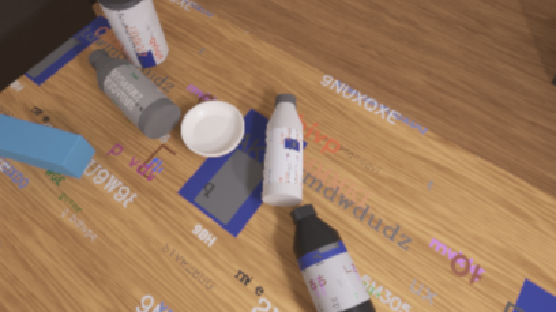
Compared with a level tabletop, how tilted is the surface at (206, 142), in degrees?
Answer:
Approx. 1°
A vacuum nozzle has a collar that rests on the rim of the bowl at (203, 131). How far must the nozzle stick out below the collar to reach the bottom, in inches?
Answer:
Approx. 0.7in
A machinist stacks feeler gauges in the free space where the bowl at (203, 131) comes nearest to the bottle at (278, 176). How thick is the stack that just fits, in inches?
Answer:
Approx. 1.2in
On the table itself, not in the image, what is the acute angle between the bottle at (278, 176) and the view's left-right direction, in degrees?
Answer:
Approx. 88°
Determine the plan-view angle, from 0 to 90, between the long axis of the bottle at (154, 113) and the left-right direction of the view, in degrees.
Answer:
Approx. 44°
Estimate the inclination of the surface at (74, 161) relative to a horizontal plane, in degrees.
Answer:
Approx. 89°
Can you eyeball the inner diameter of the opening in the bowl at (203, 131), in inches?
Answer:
Approx. 3.2in
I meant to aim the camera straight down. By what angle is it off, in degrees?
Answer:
Approx. 26°
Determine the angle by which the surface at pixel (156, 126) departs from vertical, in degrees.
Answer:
Approx. 0°
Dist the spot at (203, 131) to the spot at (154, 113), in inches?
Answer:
Approx. 3.0in
